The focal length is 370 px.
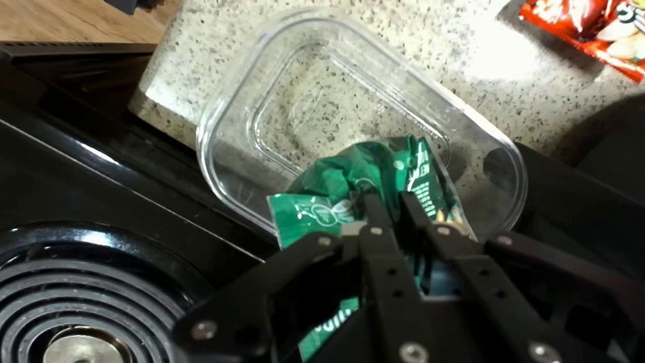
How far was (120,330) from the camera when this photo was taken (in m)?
0.272

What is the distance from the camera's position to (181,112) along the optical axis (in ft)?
0.932

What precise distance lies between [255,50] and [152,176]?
0.323ft

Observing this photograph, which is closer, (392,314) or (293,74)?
(392,314)

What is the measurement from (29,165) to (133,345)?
0.147 metres

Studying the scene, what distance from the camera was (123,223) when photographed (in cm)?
24.0

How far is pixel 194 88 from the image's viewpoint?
27.9 cm

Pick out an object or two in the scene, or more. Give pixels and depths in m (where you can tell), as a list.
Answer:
- pack (327,176)
- bowl (323,100): 0.284 m

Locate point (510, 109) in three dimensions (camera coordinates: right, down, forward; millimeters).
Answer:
(146, -57, 292)

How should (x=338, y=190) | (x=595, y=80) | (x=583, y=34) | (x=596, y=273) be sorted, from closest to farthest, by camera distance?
(x=596, y=273) → (x=338, y=190) → (x=583, y=34) → (x=595, y=80)

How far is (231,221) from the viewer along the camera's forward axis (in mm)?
232

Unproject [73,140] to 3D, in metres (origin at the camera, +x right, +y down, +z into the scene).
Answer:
(-0.144, -0.024, 0.212)

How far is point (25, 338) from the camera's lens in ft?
0.884

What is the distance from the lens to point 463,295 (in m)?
0.100

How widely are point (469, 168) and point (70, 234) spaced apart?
294mm

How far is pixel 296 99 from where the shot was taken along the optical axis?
0.928 feet

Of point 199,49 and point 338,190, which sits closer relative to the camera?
point 338,190

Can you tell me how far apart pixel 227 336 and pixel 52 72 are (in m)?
0.281
